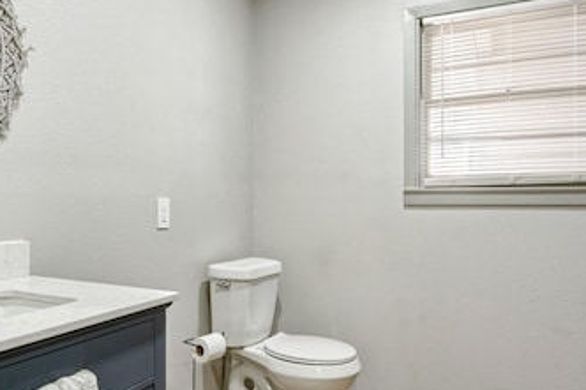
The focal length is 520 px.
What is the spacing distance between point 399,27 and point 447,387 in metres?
1.69

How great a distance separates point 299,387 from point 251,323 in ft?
1.22

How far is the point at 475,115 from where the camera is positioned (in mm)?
2484

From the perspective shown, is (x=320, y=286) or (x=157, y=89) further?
(x=320, y=286)

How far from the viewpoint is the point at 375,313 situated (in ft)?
8.47

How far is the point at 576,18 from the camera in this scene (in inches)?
93.2

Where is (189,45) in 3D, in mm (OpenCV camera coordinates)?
(-465, -662, 2284)

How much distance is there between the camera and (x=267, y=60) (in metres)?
2.84

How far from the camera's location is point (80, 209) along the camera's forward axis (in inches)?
65.5

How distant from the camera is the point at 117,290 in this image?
1.27m

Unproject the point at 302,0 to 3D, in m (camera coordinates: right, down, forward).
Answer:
(0.04, -1.01, 2.76)

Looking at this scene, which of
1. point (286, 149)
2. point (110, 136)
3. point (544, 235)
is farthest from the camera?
point (286, 149)

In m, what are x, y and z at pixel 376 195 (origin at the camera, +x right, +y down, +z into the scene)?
(0.39, 0.00, 2.59)

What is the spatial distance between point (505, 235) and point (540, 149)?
396 millimetres

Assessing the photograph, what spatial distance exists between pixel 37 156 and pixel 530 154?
1996 millimetres

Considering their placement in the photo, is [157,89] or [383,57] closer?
[157,89]

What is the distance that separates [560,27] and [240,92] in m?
1.45

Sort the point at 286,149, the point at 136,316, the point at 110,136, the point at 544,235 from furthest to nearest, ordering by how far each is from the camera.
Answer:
the point at 286,149, the point at 544,235, the point at 110,136, the point at 136,316

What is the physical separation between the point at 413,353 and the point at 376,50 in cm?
146

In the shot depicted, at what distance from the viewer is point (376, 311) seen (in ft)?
8.46

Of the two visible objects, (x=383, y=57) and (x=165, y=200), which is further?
(x=383, y=57)

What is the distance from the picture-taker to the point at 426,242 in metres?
2.51

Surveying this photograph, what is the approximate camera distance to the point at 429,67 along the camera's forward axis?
8.44 feet
